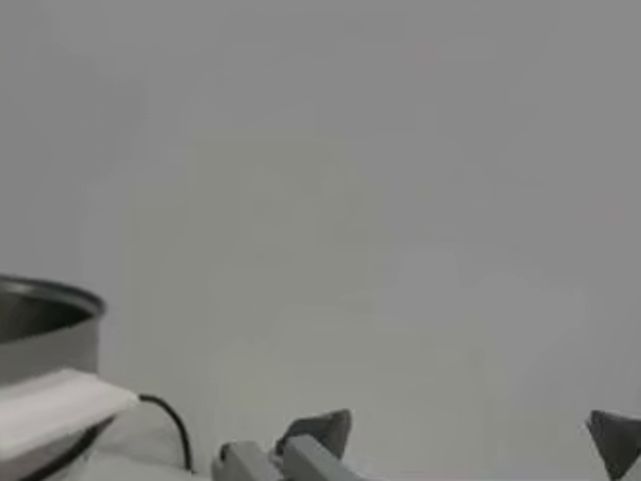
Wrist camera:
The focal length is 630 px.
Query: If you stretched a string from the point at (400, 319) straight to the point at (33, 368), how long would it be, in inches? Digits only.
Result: 13.4
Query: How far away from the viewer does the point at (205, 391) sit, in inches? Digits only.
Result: 26.8
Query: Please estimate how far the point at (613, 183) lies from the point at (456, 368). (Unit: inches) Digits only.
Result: 8.7
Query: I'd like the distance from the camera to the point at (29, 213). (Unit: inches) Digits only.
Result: 30.0
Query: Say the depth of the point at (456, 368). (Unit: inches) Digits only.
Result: 22.5
